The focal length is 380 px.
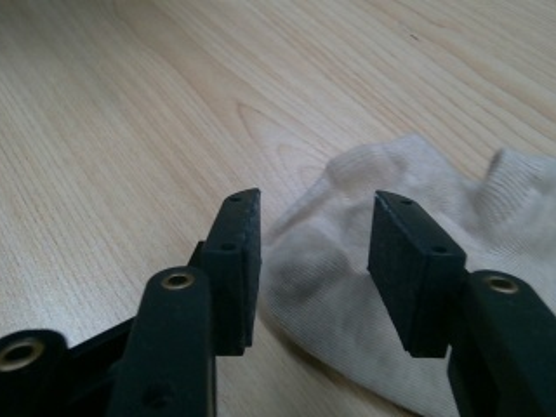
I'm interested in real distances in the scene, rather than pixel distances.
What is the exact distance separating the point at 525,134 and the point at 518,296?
5.38 inches

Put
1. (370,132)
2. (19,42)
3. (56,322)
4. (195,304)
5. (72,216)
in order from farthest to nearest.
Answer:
1. (19,42)
2. (370,132)
3. (72,216)
4. (56,322)
5. (195,304)

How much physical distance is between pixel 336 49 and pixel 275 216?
10.7 centimetres

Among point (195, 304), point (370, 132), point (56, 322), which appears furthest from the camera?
point (370, 132)

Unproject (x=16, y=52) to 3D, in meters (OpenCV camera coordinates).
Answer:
(-0.131, -0.078, 0.191)

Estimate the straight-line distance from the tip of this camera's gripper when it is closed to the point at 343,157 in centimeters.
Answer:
4.7

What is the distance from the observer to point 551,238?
0.136m

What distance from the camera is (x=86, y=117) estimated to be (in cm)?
16.9

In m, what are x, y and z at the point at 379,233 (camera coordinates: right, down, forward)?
(0.025, 0.006, 0.093)

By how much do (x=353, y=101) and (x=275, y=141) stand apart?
0.147 ft

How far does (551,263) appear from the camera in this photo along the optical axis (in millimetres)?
133

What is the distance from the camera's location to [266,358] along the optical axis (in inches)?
4.63

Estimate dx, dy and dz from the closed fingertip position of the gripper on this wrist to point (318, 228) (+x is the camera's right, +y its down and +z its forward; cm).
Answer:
(0.2, 0.0, 1.1)

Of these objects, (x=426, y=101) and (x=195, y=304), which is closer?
(x=195, y=304)

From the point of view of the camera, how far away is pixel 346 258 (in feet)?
0.364

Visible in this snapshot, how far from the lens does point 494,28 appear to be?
0.689 ft

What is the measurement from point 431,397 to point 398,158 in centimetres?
8.4

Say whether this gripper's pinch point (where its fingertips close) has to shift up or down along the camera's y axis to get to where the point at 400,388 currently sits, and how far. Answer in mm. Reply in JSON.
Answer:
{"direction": "down", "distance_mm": 40}

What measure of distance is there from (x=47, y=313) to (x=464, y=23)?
246 millimetres

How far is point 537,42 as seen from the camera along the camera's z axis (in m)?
0.205

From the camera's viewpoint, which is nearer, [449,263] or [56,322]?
[449,263]

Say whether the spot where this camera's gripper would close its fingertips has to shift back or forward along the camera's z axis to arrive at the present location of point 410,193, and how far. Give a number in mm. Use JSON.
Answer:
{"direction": "forward", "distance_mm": 26}

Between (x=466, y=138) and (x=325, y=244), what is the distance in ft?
0.320

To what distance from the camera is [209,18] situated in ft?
0.688

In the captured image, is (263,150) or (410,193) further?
(263,150)

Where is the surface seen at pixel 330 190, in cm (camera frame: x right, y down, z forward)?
(2.0, -0.7, 14.2)

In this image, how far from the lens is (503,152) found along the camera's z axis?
15.2cm
